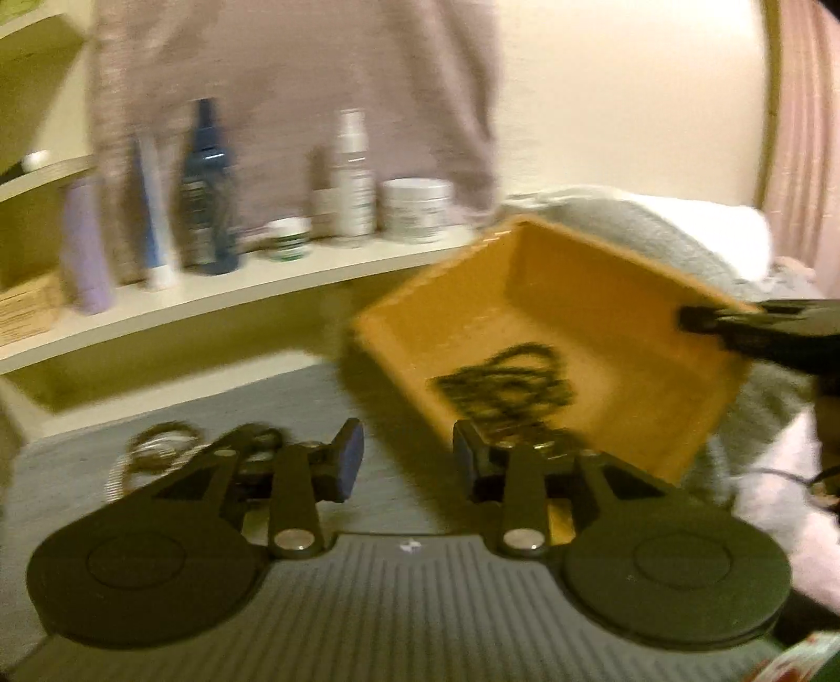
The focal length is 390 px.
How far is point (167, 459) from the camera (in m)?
0.23
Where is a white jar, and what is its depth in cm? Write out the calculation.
Location: (418, 204)
Endpoints: (384, 210), (450, 210)
Span in the image = 450 - 384 = 66 px
True span ≈ 6.4 cm
Depth = focal length × true span / span in the image = 390 × 6.4 / 66 = 37.8 cm
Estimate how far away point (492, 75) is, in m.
0.37
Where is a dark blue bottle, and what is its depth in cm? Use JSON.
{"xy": [208, 181], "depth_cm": 26.4}
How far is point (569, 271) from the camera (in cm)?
34.0
